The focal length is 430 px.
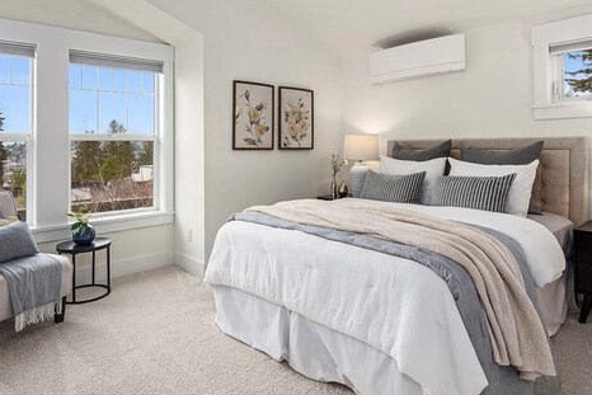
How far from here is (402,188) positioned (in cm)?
349

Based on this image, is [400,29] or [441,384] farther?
[400,29]

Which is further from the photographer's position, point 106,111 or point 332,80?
point 332,80

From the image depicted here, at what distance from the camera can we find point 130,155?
13.4 ft

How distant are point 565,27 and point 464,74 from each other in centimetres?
82

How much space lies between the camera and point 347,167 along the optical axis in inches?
197

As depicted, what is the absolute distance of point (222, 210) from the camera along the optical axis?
4.03 metres

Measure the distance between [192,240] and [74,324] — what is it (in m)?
1.40

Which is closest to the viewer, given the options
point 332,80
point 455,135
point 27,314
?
point 27,314

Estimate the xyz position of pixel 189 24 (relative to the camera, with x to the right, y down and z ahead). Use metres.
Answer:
(-0.93, -1.50, 3.72)

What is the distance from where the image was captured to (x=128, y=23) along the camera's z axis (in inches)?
154

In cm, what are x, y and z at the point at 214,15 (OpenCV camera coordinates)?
(-74, -164, 387)

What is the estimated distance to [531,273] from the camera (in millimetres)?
2370

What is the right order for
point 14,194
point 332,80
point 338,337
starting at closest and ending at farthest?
point 338,337 → point 14,194 → point 332,80

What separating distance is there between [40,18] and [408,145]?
11.3 ft

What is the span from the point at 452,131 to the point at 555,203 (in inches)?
43.1

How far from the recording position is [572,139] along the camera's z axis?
3.36 meters

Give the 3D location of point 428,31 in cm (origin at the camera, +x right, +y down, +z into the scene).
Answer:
(124, -157, 413)

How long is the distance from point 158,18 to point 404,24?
2250 millimetres

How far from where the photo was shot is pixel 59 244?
335 cm

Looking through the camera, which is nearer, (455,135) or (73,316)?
(73,316)

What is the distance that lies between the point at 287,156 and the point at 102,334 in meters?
2.53

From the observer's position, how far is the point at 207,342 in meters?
2.66
